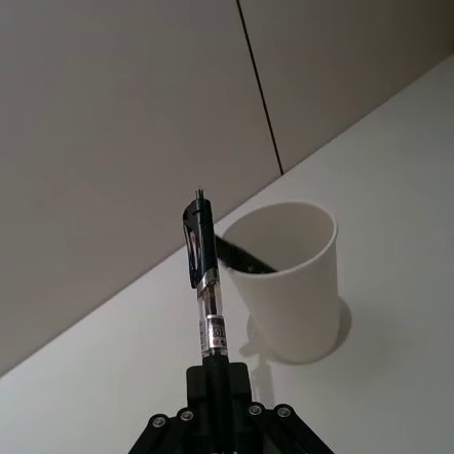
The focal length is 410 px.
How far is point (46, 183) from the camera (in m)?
0.410
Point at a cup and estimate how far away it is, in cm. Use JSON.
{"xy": [292, 302], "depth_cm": 27.1}
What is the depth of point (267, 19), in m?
0.476
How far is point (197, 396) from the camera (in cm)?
15.3
